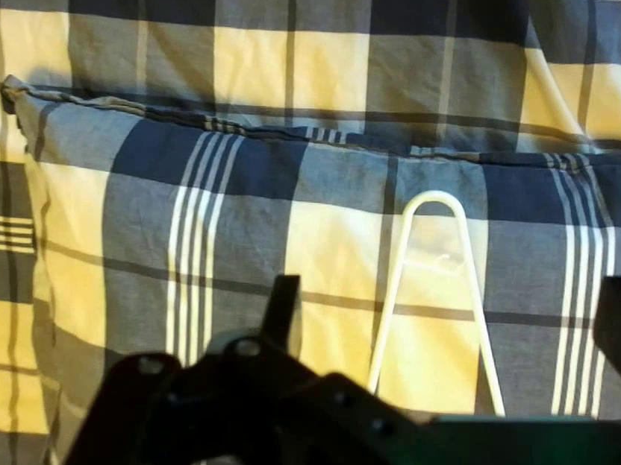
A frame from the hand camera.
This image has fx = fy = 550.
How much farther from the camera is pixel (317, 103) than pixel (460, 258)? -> Around 13.8 cm
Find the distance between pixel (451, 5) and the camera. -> Around 51.9 cm
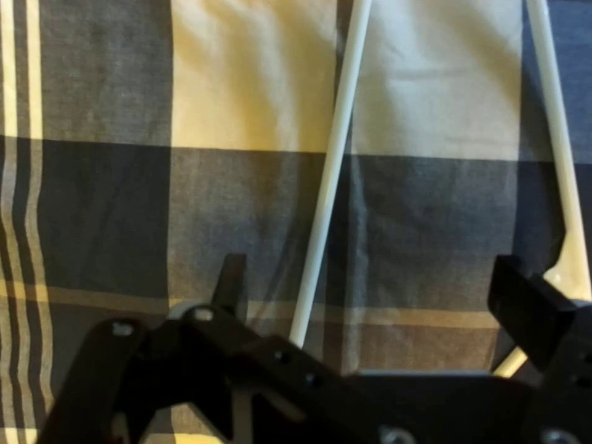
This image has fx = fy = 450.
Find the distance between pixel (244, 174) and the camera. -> Around 20.5 cm
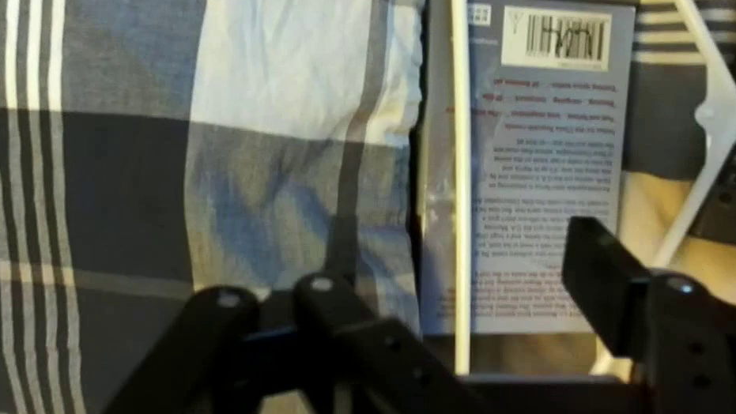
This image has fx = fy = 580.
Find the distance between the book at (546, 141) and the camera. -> Around 30.3 cm
